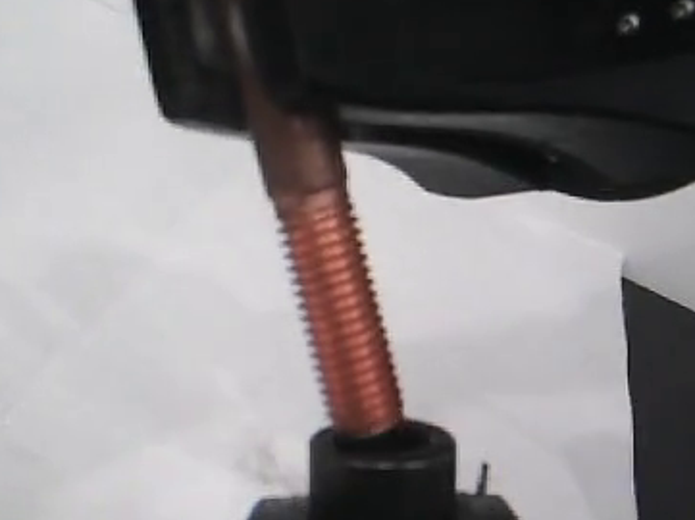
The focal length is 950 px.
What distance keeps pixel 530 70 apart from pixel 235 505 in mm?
302

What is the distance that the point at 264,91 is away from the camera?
0.356 feet

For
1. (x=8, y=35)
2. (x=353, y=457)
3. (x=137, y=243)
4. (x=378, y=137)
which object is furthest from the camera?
(x=8, y=35)

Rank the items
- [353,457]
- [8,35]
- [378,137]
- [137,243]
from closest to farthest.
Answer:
[353,457], [378,137], [137,243], [8,35]

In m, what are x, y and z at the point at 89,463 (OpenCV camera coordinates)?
(-0.102, 0.081, 0.378)

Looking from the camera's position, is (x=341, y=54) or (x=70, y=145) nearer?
(x=341, y=54)

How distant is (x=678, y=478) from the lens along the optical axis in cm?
48.1

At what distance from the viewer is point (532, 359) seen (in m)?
0.522

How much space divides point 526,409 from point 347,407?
0.393 meters

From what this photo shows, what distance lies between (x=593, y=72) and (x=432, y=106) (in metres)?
0.025

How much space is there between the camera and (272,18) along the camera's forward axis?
107 mm

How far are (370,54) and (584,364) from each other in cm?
45.4

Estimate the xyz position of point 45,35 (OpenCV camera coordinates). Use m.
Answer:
(-0.187, -0.139, 0.604)

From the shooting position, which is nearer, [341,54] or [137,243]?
[341,54]

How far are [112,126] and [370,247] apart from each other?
0.537 ft

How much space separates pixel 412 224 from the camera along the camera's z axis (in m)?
0.589

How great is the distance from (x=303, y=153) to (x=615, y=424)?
0.433 metres

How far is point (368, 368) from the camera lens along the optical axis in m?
0.109

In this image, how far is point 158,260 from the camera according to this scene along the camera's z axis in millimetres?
482

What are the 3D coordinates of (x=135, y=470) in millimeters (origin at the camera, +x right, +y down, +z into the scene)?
(-85, 85, 383)

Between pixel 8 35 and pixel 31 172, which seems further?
pixel 8 35

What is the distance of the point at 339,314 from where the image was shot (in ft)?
0.357

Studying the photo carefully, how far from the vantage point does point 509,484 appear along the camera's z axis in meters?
0.438
